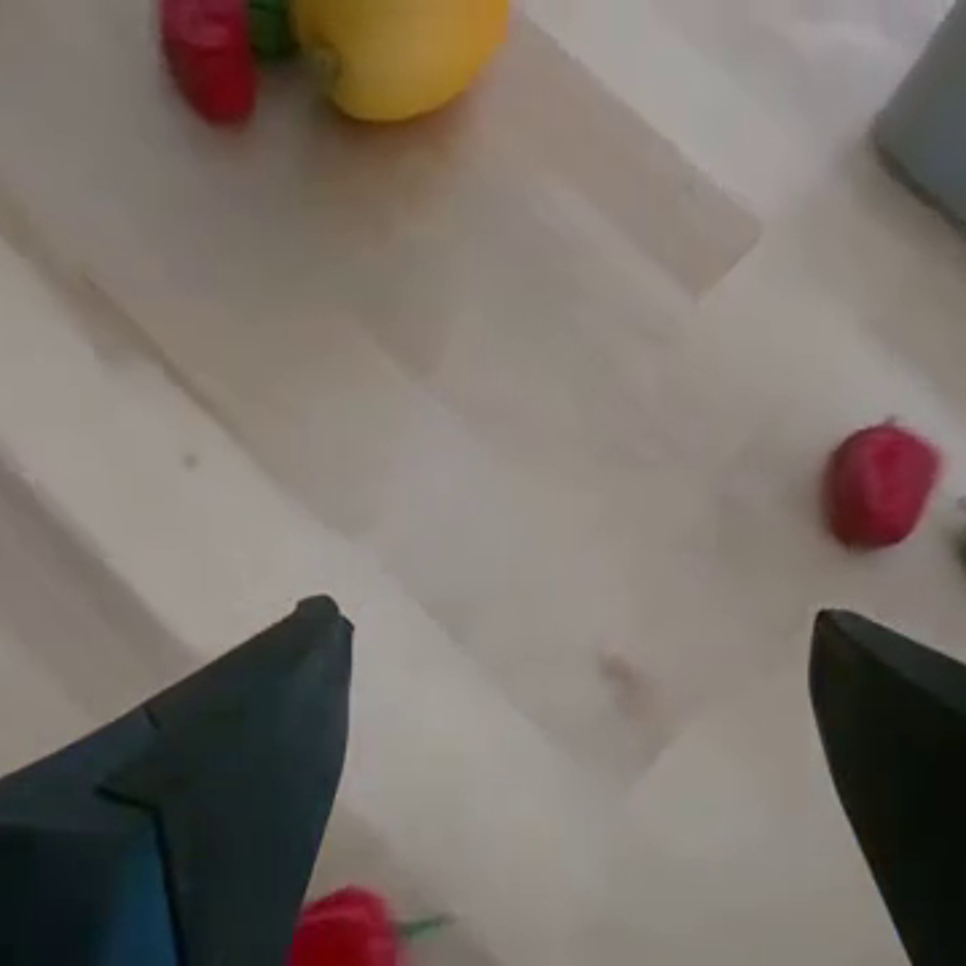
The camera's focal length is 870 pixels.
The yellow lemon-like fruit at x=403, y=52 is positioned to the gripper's left.
